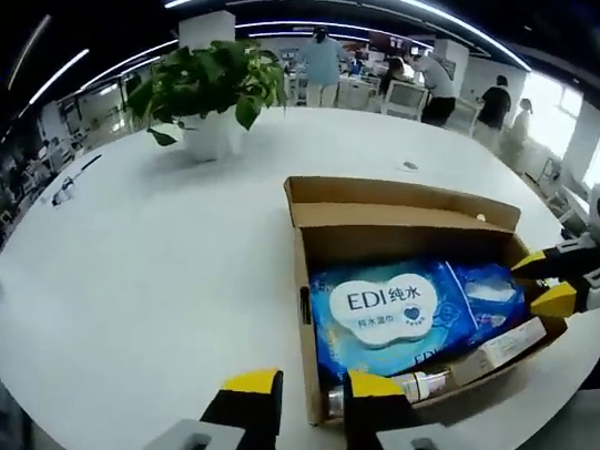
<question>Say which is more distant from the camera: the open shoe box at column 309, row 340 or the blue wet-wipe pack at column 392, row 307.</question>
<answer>blue wet-wipe pack</answer>
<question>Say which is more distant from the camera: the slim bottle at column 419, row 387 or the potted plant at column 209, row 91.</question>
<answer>potted plant</answer>
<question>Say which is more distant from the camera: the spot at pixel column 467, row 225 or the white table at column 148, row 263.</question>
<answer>white table at column 148, row 263</answer>
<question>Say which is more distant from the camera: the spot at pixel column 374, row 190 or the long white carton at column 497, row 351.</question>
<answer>spot at pixel column 374, row 190</answer>
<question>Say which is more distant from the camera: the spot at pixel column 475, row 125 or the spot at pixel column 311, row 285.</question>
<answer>spot at pixel column 475, row 125</answer>
